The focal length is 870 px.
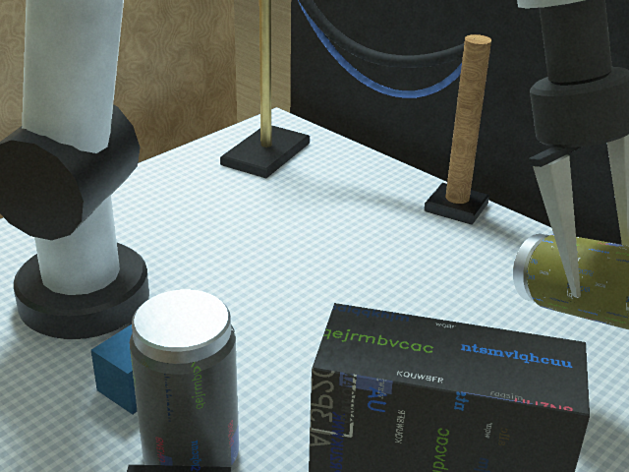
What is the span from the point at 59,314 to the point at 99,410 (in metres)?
0.11

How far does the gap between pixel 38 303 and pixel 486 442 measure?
475 millimetres

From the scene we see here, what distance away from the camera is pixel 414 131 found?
115.1 cm

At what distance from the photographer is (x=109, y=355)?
2.409 feet

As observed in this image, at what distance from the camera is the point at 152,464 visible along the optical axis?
2.207 feet

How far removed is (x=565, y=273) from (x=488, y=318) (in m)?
0.19

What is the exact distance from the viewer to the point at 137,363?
0.62 metres

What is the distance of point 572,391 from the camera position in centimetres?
48.3

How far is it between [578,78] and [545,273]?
0.16m

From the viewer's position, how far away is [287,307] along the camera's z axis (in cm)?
87.0

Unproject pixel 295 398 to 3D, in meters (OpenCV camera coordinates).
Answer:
(-0.017, 0.142, 0.762)

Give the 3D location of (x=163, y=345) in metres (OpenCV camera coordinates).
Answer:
(-0.104, 0.076, 0.605)

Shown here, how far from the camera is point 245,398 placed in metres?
0.76

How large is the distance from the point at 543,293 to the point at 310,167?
0.47 m

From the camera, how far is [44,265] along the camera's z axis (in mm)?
814

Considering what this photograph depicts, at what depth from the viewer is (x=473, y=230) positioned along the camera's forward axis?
3.276ft

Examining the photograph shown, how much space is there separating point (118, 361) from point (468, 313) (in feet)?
1.14

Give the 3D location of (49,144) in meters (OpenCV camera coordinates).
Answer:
(-0.219, -0.076, 0.725)
